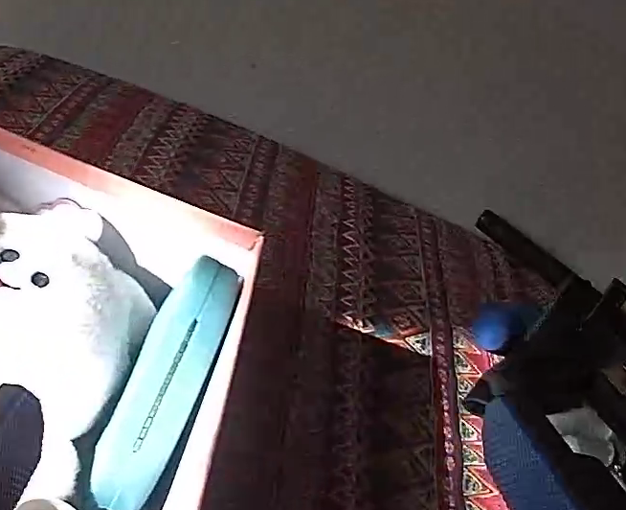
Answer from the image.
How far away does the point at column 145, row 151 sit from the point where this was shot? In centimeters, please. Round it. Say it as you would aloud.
fifty-seven centimetres
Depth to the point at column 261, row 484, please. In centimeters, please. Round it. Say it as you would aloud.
thirty-eight centimetres
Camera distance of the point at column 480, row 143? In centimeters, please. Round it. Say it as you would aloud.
seventy-seven centimetres
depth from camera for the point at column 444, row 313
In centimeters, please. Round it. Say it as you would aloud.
sixty centimetres
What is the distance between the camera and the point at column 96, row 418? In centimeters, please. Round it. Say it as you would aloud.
twenty-eight centimetres
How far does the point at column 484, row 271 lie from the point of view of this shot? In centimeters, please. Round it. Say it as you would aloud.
seventy-one centimetres
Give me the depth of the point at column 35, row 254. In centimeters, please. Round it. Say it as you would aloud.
twenty-nine centimetres
